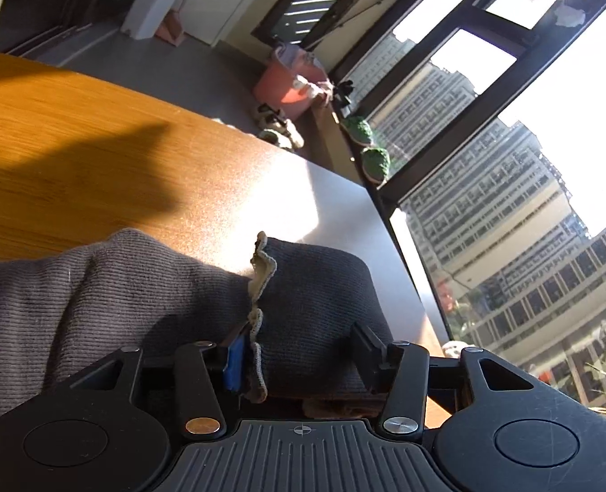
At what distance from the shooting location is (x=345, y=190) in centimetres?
40.4

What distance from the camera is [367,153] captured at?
153.7 cm

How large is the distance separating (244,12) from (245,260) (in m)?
2.334

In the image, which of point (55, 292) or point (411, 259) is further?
point (411, 259)

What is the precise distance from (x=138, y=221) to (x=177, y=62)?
1.802 m

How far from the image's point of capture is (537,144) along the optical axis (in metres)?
0.977

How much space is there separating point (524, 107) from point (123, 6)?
2177mm

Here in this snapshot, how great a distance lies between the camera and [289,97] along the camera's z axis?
5.787 feet

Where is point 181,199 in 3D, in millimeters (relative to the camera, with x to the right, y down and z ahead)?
(-84, -32, 219)

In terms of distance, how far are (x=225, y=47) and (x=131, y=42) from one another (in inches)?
31.79

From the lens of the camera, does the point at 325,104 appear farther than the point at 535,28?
Yes

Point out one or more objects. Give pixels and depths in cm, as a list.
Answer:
- wooden table (75, 140): 18.2 cm
- dark grey-brown knitted garment (75, 301): 11.9 cm

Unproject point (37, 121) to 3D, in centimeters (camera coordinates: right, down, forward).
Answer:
(-18.3, -8.6, 16.4)

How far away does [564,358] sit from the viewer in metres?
0.824

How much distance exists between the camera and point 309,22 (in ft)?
6.649

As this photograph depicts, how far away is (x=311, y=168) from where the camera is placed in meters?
0.379

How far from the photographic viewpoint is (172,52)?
5.273ft
